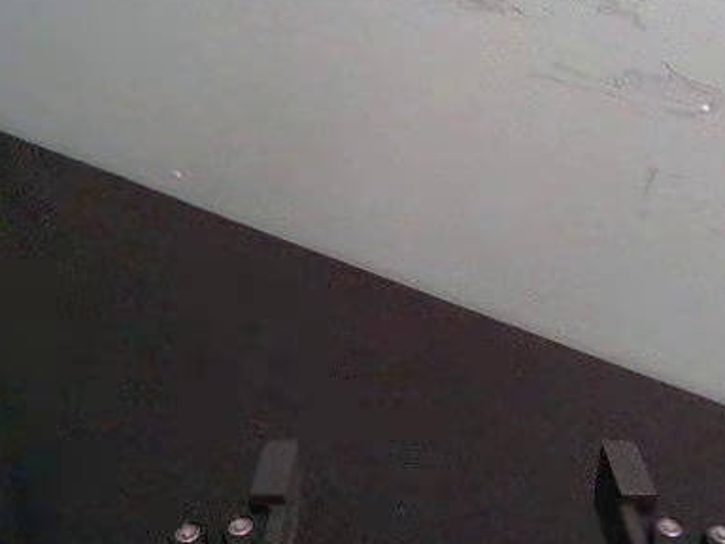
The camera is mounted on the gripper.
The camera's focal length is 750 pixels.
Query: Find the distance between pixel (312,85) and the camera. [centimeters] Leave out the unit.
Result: 39.8
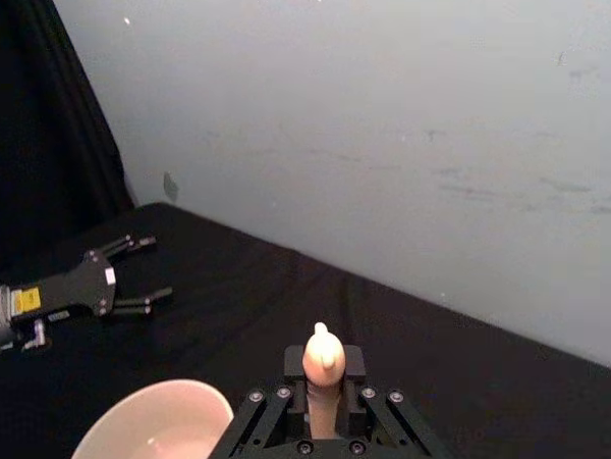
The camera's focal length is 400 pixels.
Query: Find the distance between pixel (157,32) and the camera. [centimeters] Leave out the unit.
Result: 64.4
